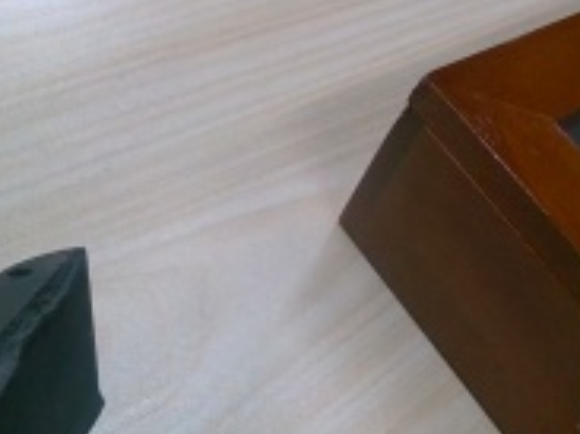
Is the spot at pixel (x=369, y=112) or the box at (x=511, y=134) the nearer one? -> the box at (x=511, y=134)
From this vantage point, how far off is the spot at pixel (x=125, y=217)? -> approx. 0.19 m
What's the camera's distance to the spot at pixel (x=137, y=226)? -> approx. 0.19 m
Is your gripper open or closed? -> Only one dark finger seems to be in view, at the lower left, so it isn't clear whether the gripper is open or closed.
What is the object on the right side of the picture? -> A brown wooden box
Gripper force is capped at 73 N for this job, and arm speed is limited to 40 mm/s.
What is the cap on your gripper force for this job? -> The gripper force is capped at 73 N.
how far the spot at pixel (x=137, y=226) from the spot at pixel (x=473, y=242) -> approx. 0.09 m
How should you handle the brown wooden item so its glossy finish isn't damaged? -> Grip it gently by its sides and avoid scraping the polished surface.
